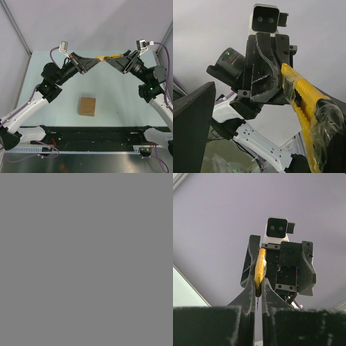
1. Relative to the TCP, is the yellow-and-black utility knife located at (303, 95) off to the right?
Yes
